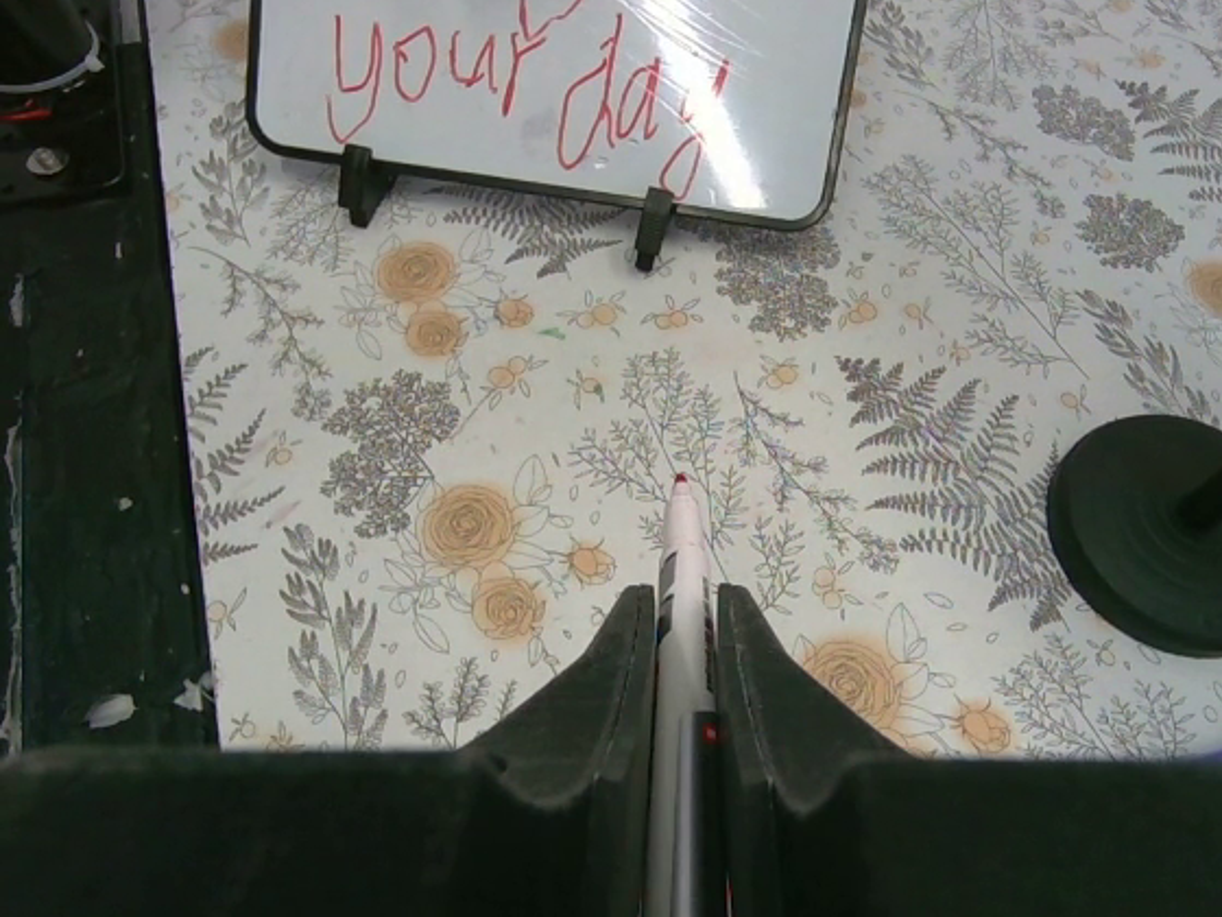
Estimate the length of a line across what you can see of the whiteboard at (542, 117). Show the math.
Real size ≈ 29.9 cm
Endpoints: (247, 117), (845, 117)
Size in the image = 845 - 247 = 598 px
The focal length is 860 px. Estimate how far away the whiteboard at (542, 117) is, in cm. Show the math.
Distance = focal length · real size / size in the image = 860 · 29.9 / 598 = 43.0 cm
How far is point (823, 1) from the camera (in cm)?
40.6
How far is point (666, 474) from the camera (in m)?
0.383
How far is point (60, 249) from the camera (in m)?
0.423
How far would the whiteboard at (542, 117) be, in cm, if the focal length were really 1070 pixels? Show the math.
Distance = focal length · real size / size in the image = 1070 · 29.9 / 598 = 53.5 cm
